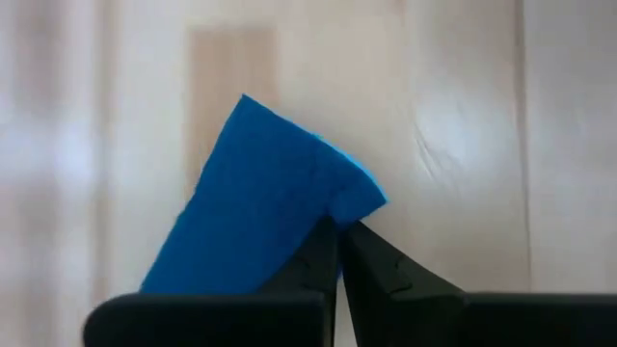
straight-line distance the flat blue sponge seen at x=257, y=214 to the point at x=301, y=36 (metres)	0.07
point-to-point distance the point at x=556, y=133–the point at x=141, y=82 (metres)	0.17
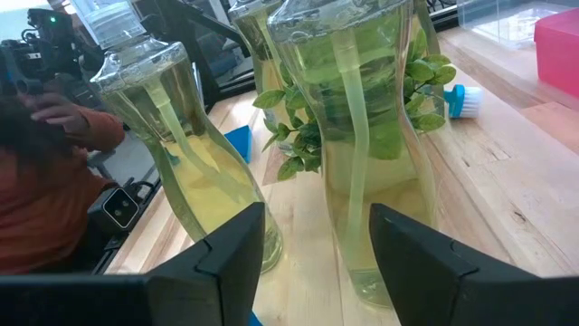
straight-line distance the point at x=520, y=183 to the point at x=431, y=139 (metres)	0.10
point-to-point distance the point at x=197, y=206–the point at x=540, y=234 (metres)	0.24
